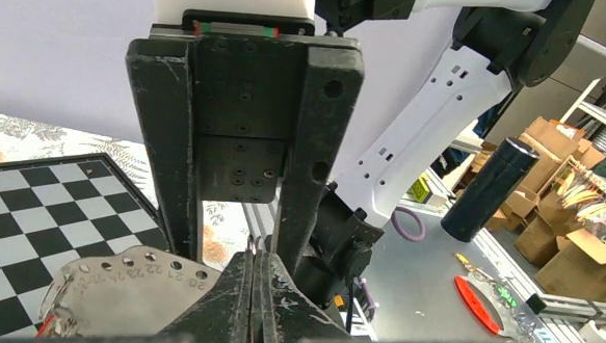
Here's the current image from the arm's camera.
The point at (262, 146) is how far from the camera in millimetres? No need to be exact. 197 mm
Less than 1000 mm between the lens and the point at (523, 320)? Yes
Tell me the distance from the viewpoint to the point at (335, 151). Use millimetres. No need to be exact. 176 mm
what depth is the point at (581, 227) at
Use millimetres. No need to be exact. 2963 mm
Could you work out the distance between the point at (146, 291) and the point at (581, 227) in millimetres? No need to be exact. 3359 mm
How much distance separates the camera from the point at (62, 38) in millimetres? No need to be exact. 609 mm
